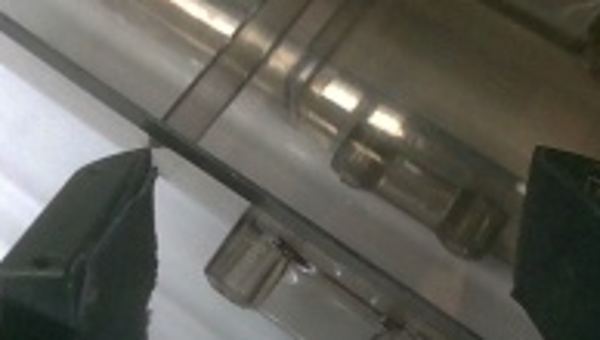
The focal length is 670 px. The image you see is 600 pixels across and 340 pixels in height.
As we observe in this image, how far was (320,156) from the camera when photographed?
0.484 feet

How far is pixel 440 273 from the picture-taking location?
5.49 inches

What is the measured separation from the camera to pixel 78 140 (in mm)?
158

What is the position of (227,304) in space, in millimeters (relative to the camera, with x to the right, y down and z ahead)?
(-16, 29, 146)

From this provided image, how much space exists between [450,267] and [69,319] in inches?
3.56

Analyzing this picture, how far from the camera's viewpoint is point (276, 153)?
0.151 m

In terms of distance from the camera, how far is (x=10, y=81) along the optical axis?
16.3 centimetres

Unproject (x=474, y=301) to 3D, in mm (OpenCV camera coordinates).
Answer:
(35, 26, 136)

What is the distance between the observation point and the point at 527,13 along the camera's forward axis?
0.077m

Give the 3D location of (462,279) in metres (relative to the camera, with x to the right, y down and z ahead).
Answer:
(0.033, 0.022, 0.138)

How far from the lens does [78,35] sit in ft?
0.551

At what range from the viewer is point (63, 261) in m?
0.067

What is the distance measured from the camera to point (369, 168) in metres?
0.128
